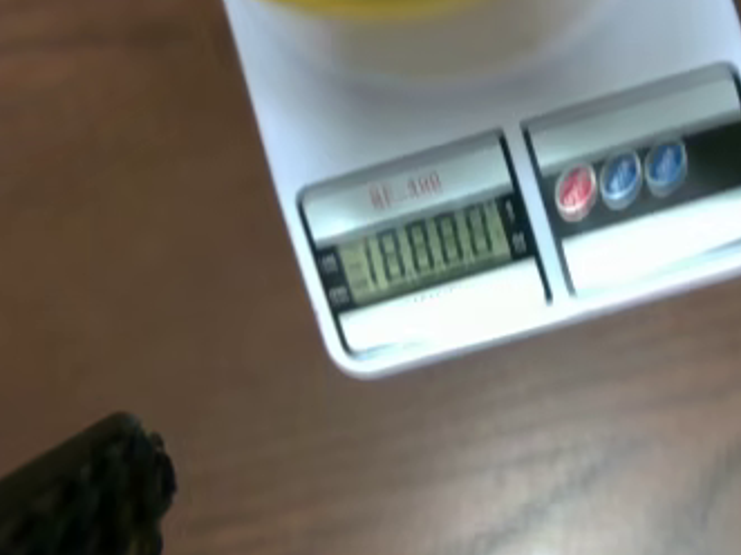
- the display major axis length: 53 mm
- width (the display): 20 mm
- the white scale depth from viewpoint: 226 mm
